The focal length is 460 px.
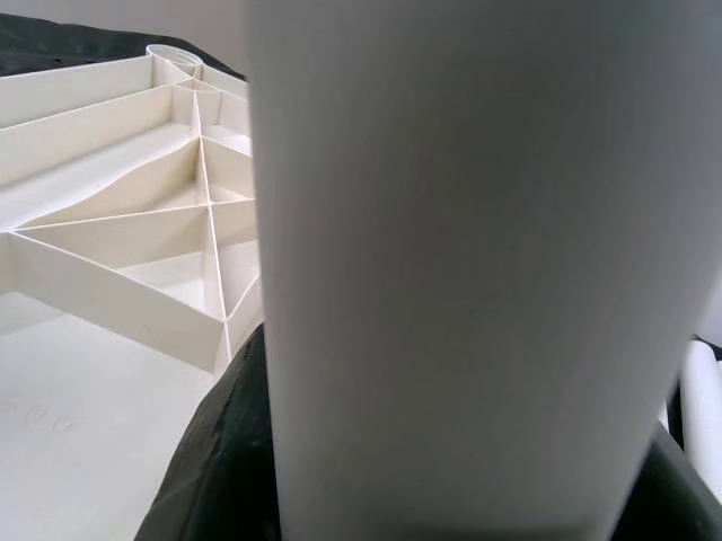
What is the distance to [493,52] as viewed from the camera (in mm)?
42

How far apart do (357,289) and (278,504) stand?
0.111 ft

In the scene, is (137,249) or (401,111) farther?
(137,249)

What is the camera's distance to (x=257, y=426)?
0.06 metres

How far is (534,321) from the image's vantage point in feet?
0.16

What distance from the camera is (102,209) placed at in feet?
0.77

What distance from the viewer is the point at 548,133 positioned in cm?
4.3

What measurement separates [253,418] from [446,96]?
47 mm

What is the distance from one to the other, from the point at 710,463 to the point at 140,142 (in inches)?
17.16

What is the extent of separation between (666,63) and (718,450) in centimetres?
34.2

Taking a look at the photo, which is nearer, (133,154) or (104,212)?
(104,212)

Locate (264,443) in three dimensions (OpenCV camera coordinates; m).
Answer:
(-0.013, 0.024, 0.060)

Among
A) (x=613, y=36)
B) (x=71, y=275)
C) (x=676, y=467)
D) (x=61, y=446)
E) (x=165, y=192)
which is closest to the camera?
(x=613, y=36)

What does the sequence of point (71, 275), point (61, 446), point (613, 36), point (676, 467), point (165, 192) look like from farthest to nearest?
point (165, 192)
point (71, 275)
point (61, 446)
point (676, 467)
point (613, 36)

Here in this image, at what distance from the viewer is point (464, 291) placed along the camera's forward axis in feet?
0.16

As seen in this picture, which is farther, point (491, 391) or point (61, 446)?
point (61, 446)

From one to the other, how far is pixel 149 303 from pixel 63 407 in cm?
5.3

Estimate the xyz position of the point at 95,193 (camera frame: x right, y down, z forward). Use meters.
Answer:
(-0.137, -0.038, 0.235)

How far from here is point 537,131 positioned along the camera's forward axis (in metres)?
0.04

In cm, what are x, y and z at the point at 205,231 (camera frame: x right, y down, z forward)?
(-8.9, -2.0, 26.3)

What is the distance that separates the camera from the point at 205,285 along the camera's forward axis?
23.3cm

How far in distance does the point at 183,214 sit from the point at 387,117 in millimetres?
237

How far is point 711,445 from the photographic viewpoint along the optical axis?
290mm
